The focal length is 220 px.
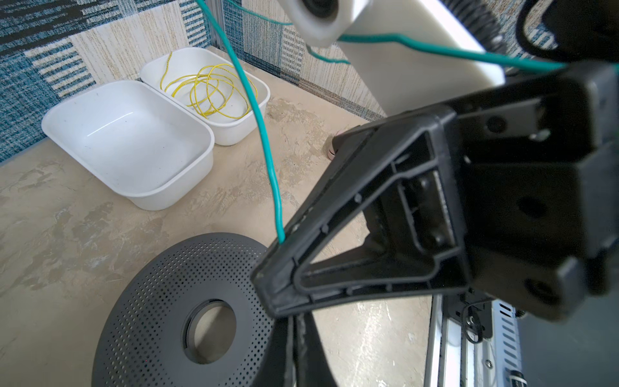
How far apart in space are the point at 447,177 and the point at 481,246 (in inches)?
1.09

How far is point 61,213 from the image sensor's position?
328 mm

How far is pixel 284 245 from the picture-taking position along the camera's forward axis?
0.263 feet

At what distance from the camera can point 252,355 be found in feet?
0.724

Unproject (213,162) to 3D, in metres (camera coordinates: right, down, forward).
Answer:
(-0.162, -0.045, 0.421)

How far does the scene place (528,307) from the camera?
0.233 feet

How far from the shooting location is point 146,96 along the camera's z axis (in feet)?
1.386

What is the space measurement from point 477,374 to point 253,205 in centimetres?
39.9

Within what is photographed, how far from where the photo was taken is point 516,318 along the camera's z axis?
0.353m

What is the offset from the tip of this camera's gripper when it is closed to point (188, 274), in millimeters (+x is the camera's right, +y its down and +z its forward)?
(-124, 44, 156)

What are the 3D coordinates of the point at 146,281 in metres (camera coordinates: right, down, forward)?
(-0.167, 0.098, 0.240)

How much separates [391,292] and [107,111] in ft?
1.782

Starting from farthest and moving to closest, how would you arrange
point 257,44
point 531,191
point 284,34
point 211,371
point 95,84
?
point 257,44, point 284,34, point 95,84, point 211,371, point 531,191

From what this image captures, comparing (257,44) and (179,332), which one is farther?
(257,44)

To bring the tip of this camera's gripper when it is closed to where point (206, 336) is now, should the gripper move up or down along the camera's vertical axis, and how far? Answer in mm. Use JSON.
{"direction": "down", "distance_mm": 127}

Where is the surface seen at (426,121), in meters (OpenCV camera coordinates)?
(0.044, -0.021, 0.075)

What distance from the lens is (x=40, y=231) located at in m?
0.311

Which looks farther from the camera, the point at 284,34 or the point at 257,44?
the point at 257,44

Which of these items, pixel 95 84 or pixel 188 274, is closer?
pixel 188 274

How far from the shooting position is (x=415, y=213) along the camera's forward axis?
3.44 inches

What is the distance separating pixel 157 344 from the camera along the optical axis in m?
0.214

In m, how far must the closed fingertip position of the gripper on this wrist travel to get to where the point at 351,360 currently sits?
0.265

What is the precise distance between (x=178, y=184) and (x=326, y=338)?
0.297 metres

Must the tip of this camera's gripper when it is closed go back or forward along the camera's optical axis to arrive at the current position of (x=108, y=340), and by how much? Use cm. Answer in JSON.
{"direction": "forward", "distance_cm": 11.6}

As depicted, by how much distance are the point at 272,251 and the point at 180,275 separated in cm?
21.9

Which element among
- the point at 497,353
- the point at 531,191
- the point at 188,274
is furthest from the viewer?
the point at 497,353

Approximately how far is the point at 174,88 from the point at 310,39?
1.669 ft
